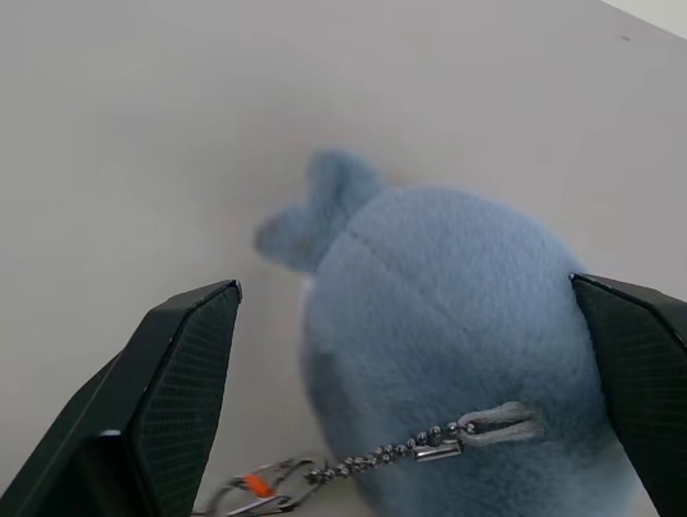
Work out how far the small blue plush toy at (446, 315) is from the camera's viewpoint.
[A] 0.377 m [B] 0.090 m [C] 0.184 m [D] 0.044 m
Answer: [B] 0.090 m
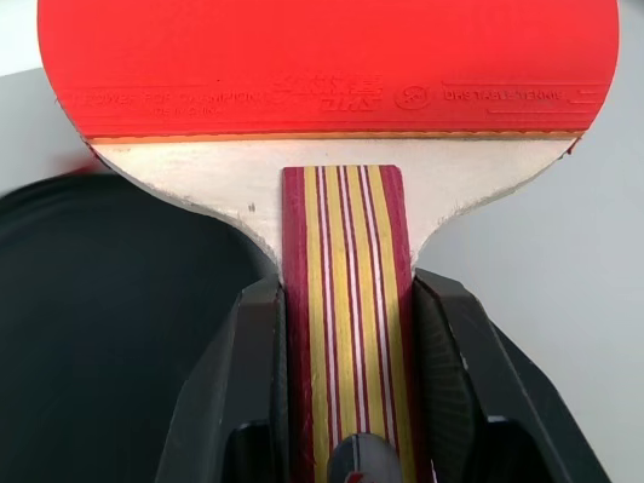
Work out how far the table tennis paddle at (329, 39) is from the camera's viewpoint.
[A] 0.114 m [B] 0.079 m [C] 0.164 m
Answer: [A] 0.114 m
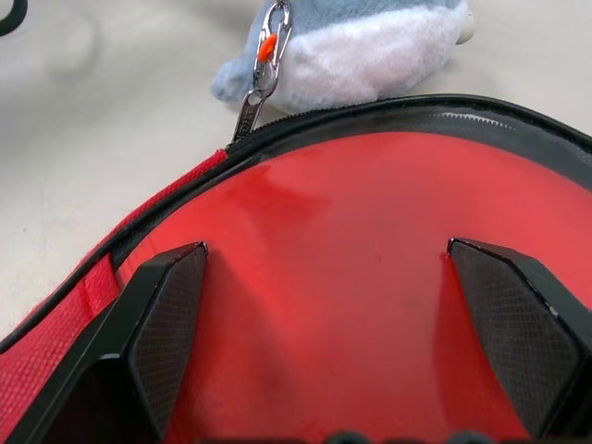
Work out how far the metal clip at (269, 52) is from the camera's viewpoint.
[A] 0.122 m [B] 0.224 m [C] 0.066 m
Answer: [A] 0.122 m
